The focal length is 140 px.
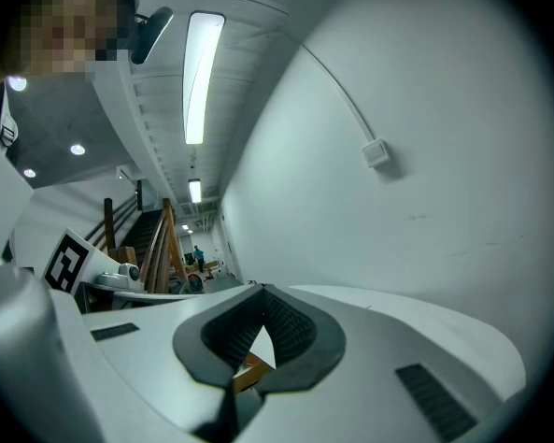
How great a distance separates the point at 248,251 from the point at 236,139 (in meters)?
1.651

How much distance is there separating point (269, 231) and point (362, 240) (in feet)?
3.041

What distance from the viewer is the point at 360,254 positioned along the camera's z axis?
63.5 cm

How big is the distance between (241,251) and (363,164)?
243.7cm

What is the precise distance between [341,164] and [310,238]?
1.617 feet

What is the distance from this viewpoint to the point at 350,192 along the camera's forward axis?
0.617 m

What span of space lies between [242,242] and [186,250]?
12.693ft

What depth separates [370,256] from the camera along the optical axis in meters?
0.590

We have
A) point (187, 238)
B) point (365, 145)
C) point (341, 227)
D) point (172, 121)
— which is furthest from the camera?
point (187, 238)

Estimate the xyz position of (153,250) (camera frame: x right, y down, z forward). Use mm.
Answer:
(-1601, 398, 1462)

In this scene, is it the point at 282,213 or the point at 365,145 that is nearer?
the point at 365,145

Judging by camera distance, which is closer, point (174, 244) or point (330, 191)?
point (330, 191)

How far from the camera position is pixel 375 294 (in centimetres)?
55.1

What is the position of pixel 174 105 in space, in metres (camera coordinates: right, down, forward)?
(-1.002, -1.161, 0.955)

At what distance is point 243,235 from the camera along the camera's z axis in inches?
89.18

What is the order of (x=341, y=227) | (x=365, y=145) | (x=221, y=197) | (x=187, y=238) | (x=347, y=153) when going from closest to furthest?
(x=365, y=145), (x=347, y=153), (x=341, y=227), (x=221, y=197), (x=187, y=238)

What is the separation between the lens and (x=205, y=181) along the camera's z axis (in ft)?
9.335

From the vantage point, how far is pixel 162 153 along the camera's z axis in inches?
60.21

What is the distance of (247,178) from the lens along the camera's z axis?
163.8cm

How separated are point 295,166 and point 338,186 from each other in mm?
346

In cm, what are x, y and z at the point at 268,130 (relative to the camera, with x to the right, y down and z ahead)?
(-6.1, -74.9, 104.4)

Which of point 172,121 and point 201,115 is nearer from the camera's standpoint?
point 201,115

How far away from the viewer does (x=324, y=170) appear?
0.713 m
